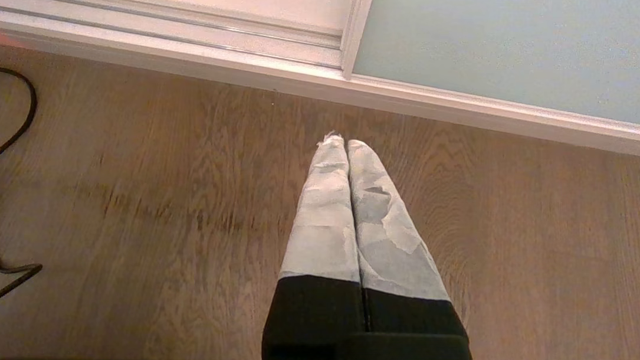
| further back: the spot at <526, 173> or the spot at <509, 90> | the spot at <526, 173> |
| the spot at <68, 78> depth (from camera) | 74 cm |
| depth reading for the spot at <237, 263> | 68 cm |
